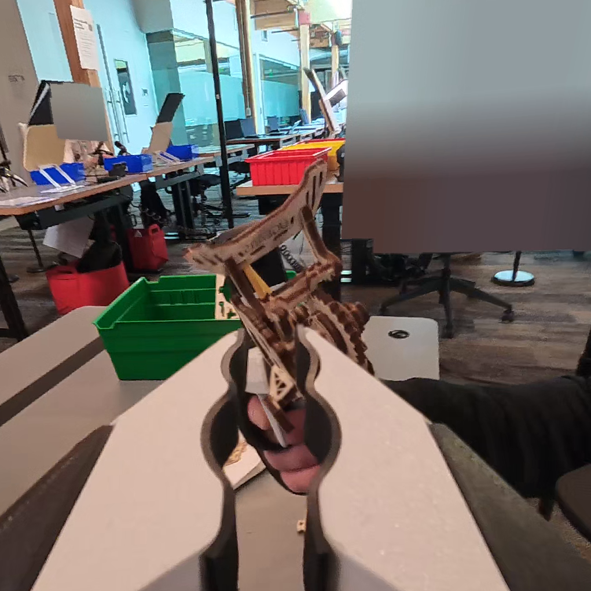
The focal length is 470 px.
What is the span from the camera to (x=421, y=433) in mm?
89

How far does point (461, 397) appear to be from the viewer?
1.250 ft

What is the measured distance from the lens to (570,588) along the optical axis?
0.059 meters

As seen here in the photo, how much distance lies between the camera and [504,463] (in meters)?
0.367

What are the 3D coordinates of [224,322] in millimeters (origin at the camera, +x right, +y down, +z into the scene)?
(-96, 46, 635)

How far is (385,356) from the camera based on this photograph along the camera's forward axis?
0.726m

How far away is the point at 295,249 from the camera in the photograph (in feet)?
2.833

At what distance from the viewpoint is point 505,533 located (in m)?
0.068

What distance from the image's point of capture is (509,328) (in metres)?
2.394

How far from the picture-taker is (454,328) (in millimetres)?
2423

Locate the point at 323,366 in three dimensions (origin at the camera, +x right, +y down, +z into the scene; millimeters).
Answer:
(7, 19, 112)
